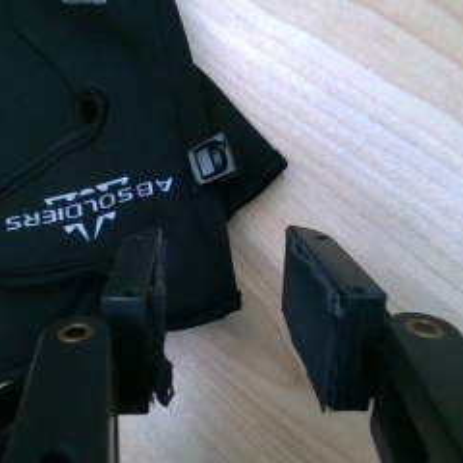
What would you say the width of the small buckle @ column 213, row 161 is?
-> 12mm.
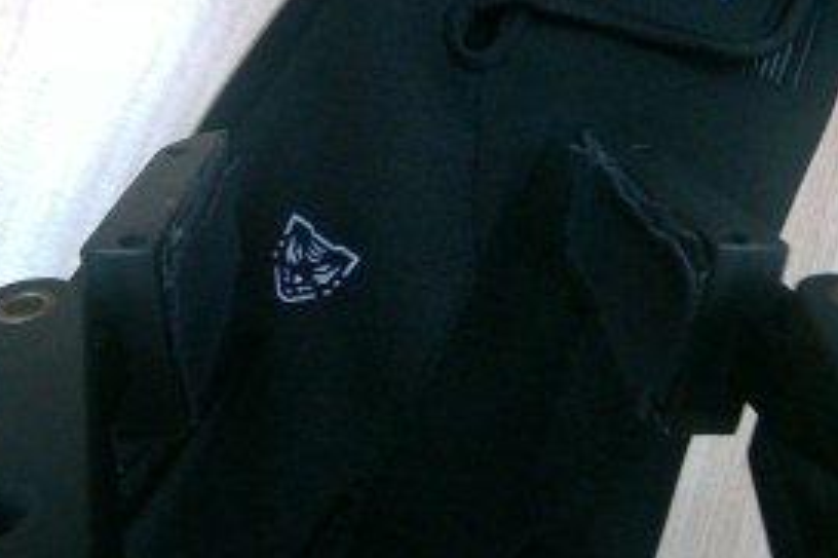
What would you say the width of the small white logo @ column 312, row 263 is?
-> 11mm.
